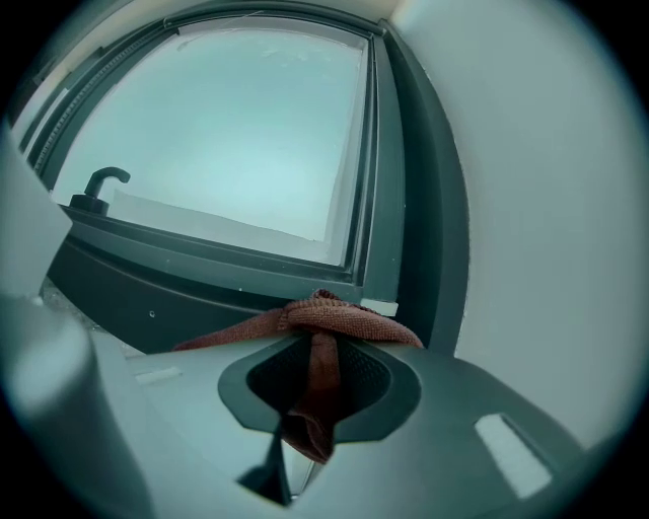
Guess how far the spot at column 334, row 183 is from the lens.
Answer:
0.197 metres
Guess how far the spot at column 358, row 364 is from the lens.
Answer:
0.075 metres
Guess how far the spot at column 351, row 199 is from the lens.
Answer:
0.152 metres
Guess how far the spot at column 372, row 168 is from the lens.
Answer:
0.130 metres
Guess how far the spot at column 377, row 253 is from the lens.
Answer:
0.109 metres
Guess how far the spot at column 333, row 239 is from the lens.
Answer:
0.182 metres
